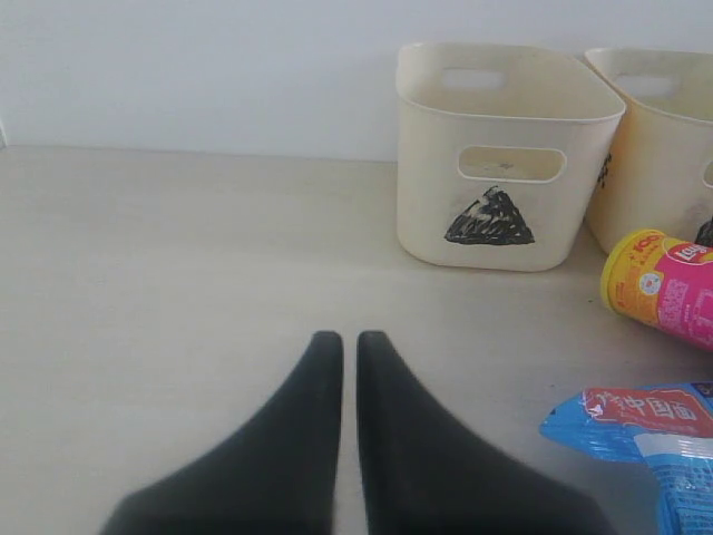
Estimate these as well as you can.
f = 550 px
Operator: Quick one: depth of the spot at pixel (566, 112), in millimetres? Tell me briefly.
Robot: The spot at pixel (566, 112) appears at a camera distance of 546 mm.
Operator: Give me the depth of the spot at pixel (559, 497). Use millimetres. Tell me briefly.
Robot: The z-distance from the camera to the spot at pixel (559, 497) is 53 mm.
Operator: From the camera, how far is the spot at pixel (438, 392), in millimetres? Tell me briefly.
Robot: Seen from the camera, the spot at pixel (438, 392) lies at a depth of 364 mm.
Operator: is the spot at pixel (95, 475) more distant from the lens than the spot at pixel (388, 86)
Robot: nope
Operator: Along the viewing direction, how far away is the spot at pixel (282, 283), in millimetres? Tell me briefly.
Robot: The camera sees the spot at pixel (282, 283) at a depth of 462 mm.
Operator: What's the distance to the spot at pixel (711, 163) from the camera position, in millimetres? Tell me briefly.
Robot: Measured from the camera, the spot at pixel (711, 163) is 421 mm away.
